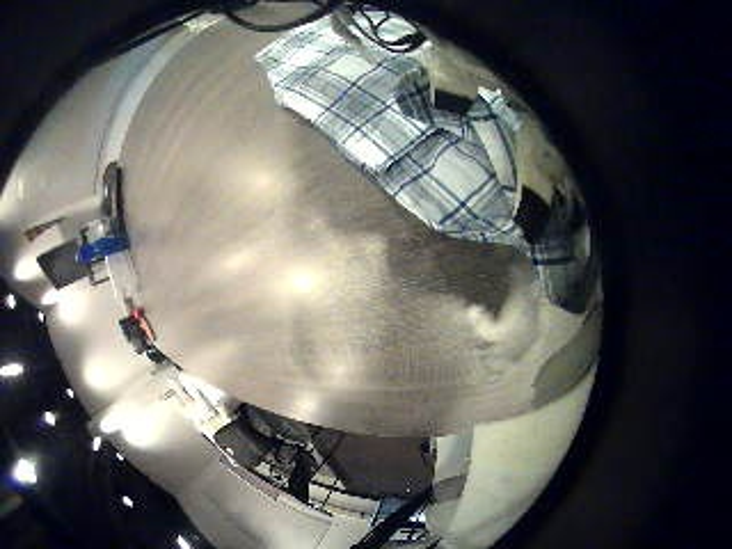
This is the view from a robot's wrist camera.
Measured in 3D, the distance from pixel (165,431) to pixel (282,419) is 3816 mm.
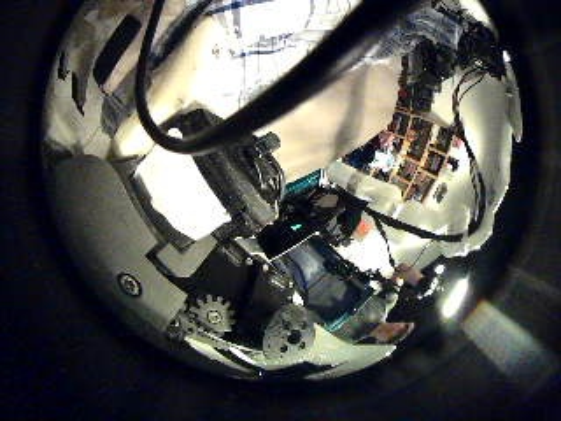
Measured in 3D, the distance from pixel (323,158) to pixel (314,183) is 229 mm.
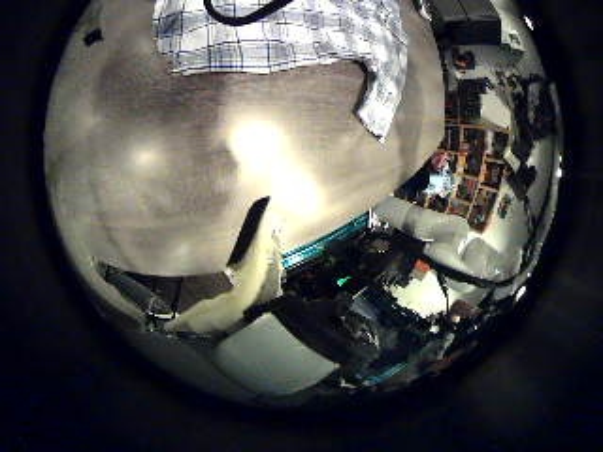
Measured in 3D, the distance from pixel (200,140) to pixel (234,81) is 75 mm.
